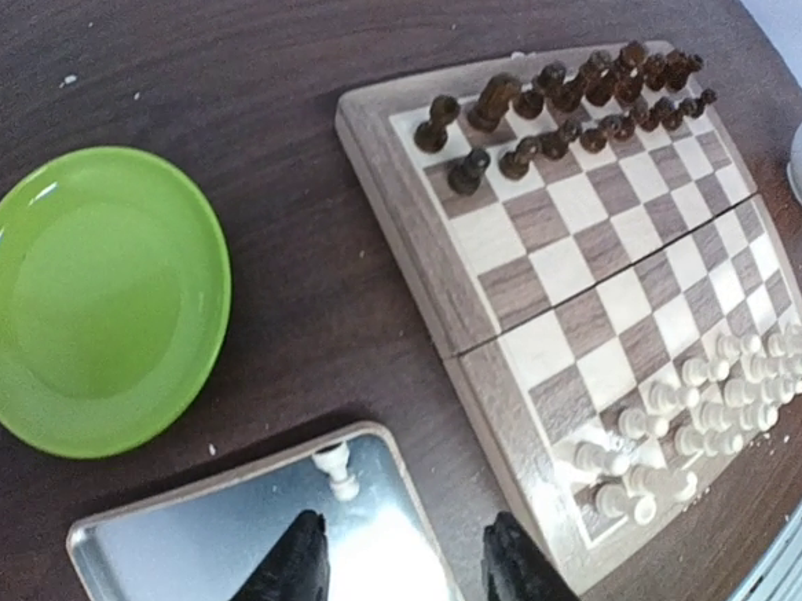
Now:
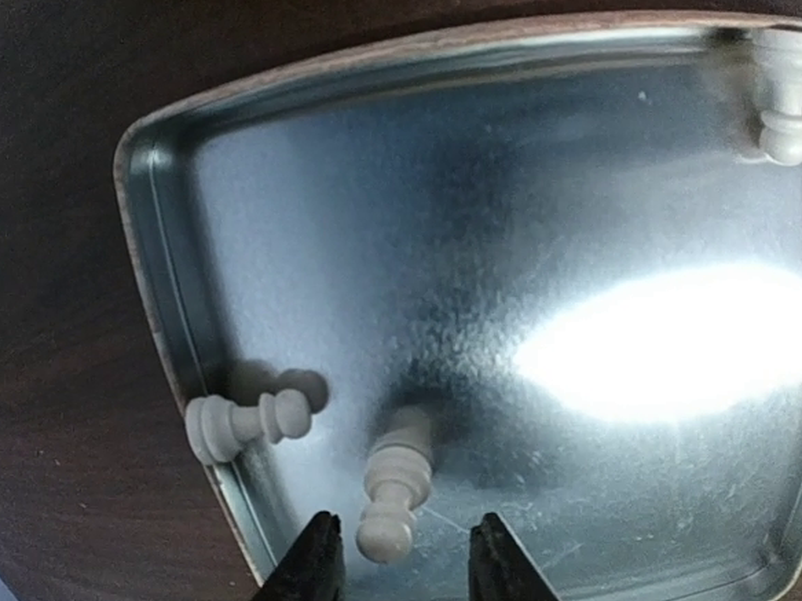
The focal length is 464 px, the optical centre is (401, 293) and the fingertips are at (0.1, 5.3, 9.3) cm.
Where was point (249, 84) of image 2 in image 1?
[124, 509]
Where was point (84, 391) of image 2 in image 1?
out of view
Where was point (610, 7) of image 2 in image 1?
[253, 456]
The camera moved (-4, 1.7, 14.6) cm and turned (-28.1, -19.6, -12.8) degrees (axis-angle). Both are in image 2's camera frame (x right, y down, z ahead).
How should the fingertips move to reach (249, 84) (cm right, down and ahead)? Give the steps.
Match in image 1: (124, 509)
Lens distortion: too large to triangulate
Estimated depth: about 8.0 cm
Right of the camera: about -2.9 cm
Down from the camera: about -4.0 cm
From the fingertips = (right, down, depth) - fingertips = (-2.9, -4.0, 8.0) - (0.1, 5.3, 9.3) = (-3.0, -9.3, -1.3) cm
Would the fingertips close on that exact spot? no
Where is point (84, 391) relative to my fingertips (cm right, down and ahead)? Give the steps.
Match in image 1: out of view, so can't triangulate
Estimated depth: about 12.1 cm
Right of the camera: about -10.0 cm
Down from the camera: about 3.1 cm
From the fingertips = (right, down, depth) - fingertips = (-10.0, 3.1, 12.1) - (0.1, 5.3, 9.3) = (-10.1, -2.2, 2.8) cm
Would the fingertips close on that exact spot? no
